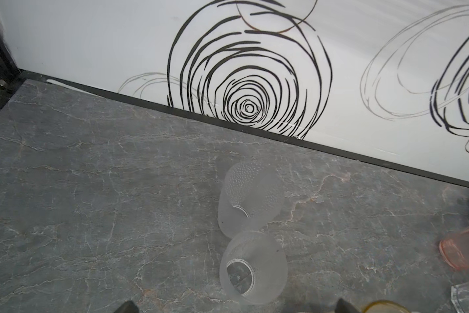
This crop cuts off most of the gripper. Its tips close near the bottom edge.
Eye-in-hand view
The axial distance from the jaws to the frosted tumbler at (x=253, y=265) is 6.6 inches.
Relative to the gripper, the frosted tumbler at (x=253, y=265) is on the right.
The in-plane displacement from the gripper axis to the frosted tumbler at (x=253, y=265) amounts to 1.0 inches right and 5.8 inches down.
